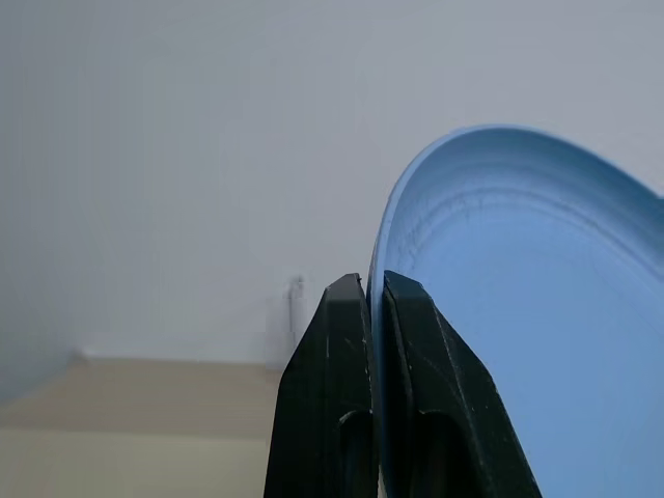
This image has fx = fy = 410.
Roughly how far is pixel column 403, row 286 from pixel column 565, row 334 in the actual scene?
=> 10.0 cm
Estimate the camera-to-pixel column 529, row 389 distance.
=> 12.6 cm
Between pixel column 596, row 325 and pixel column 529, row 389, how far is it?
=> 5.5 cm
